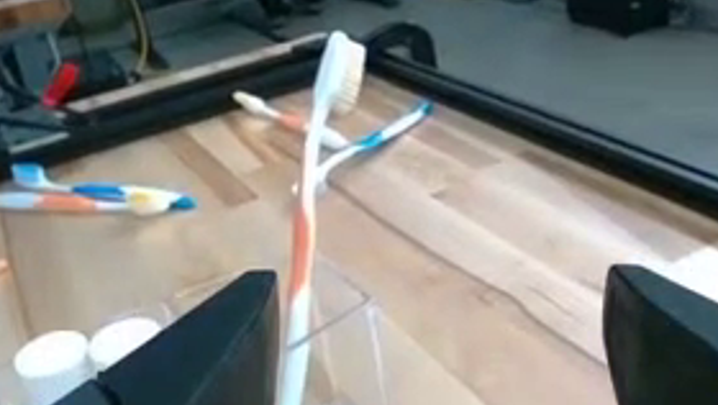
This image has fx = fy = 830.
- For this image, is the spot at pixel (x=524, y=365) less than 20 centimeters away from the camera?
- nope
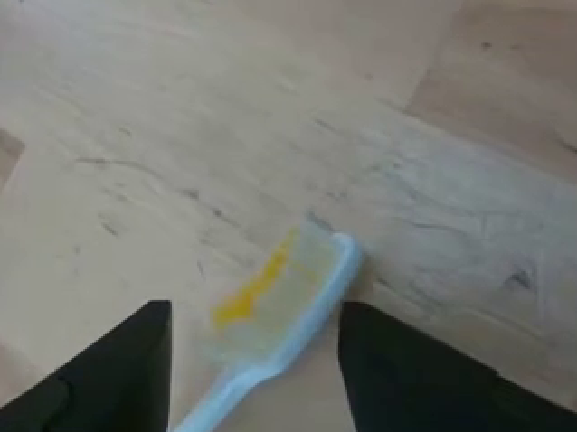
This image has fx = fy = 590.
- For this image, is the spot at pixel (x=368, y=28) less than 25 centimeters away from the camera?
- yep
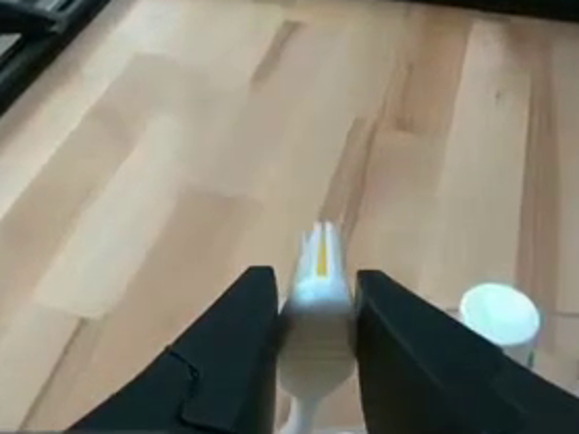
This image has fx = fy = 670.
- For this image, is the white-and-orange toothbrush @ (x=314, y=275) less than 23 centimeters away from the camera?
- yep
